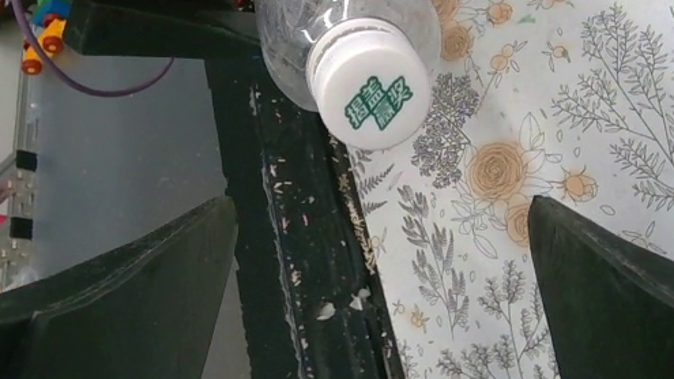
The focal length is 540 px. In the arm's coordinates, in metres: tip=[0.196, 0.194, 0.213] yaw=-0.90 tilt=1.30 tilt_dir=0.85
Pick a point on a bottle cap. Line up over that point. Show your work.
Bottle cap: at (369, 86)
Spot straight below the gripper: (578, 279)
Gap right in the image ~ 0.011 m, after correcting for the viewing angle (in raw pixels, the point is left of the landing spot)
Gap up in the image ~ 0.024 m
Image right, in the arm's axes = (cos(yaw), sin(yaw)) = (cos(-0.90), sin(-0.90)) = (0.622, -0.783)
Image up, in the arm's axes = (-sin(yaw), cos(yaw)) = (0.783, 0.622)
Move = gap right * image right + gap up * image up = 0.011 * (0.622, -0.783) + 0.024 * (0.783, 0.622) = (0.026, 0.006) m
Target = tip + move = (0.196, 0.194) + (0.026, 0.006) = (0.222, 0.200) m
Length of the move = sqrt(0.026**2 + 0.006**2) = 0.027 m
Lined up before moving (within 0.02 m)? 0.027 >= 0.02, so no
